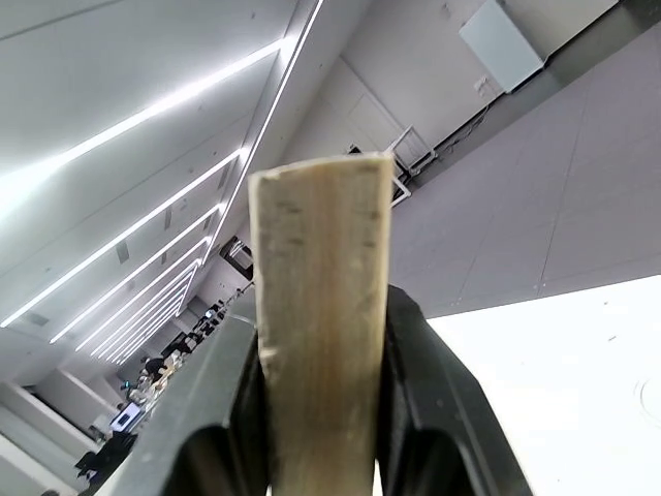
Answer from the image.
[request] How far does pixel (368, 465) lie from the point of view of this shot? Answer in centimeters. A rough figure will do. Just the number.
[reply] 7
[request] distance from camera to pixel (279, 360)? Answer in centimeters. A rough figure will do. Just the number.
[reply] 6
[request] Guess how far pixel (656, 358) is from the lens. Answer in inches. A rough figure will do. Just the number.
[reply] 10
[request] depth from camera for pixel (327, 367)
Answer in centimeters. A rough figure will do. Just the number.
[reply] 6
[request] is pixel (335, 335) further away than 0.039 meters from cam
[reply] yes
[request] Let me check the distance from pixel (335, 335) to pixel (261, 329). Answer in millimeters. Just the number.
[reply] 14
